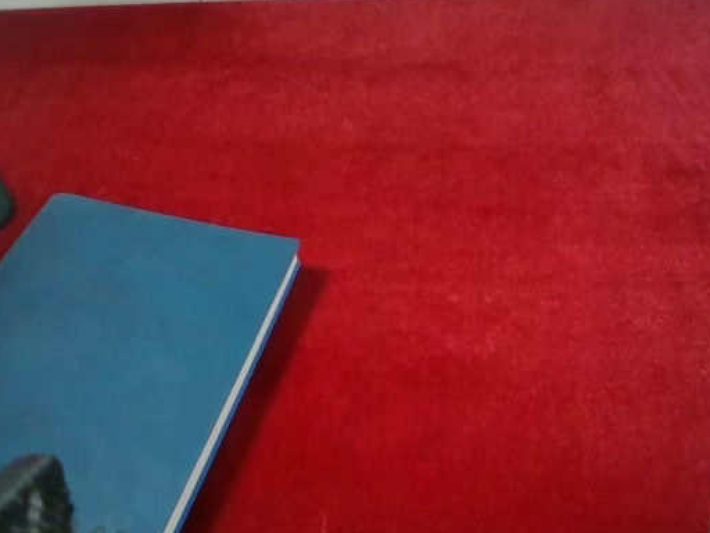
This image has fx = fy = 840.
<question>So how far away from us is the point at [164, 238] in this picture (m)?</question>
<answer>0.474 m</answer>
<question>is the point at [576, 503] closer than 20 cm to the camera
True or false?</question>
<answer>false</answer>
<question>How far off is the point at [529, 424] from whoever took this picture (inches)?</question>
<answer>16.1 in</answer>
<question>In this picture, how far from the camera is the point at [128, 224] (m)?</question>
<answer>0.481 m</answer>
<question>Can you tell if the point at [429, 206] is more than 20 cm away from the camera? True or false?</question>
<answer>true</answer>
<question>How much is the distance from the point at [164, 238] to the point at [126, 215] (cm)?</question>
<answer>3.0 cm</answer>
